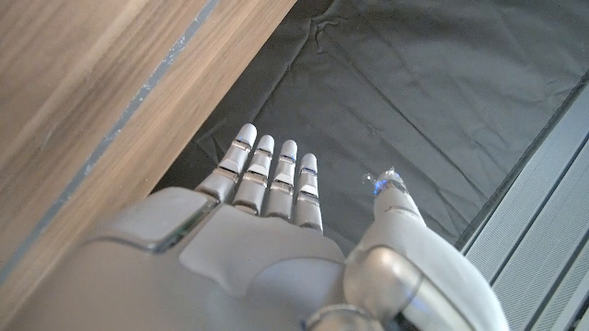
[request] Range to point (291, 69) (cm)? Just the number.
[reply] 52.5
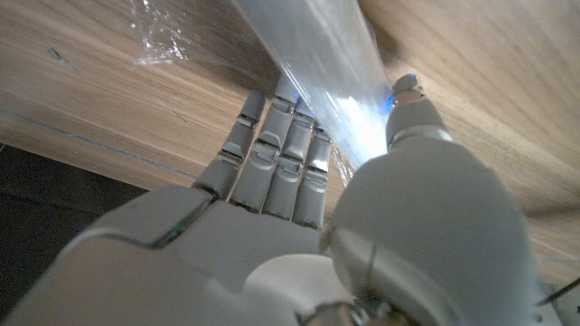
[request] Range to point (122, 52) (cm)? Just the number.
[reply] 18.0
